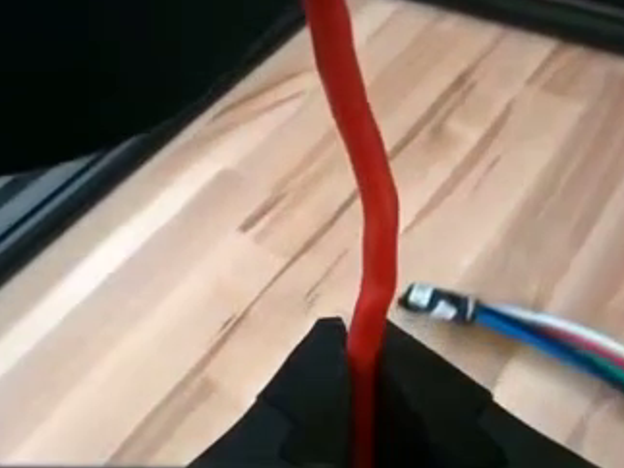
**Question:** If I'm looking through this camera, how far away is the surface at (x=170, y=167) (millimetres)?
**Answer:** 430 millimetres

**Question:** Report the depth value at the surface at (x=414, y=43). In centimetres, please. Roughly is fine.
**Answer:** 49 centimetres

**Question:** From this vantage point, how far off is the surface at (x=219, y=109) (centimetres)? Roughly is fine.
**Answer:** 47 centimetres

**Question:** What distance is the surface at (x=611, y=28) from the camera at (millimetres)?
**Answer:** 452 millimetres

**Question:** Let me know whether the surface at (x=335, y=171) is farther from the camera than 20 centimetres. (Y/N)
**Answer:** Y

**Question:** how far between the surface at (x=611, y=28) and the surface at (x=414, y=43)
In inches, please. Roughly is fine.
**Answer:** 5 inches

